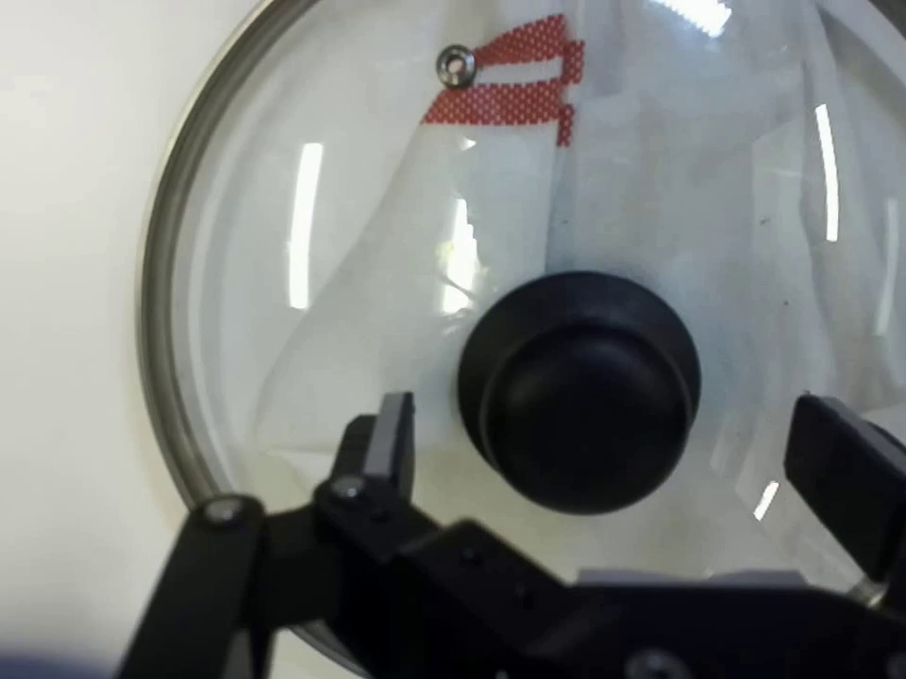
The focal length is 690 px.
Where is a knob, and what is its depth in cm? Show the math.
Position in the image: (585, 406)
Edge pixels: (494, 304), (671, 473)
Size in pixels = √((671 − 494)² + (473 − 304)²) = 245 px
Real size ≈ 6.7 cm
Depth = focal length × real size / size in pixels = 690 × 6.7 / 245 = 18.9 cm
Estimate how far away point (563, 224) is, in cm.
19.6
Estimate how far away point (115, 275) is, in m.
0.22
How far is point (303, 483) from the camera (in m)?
0.23
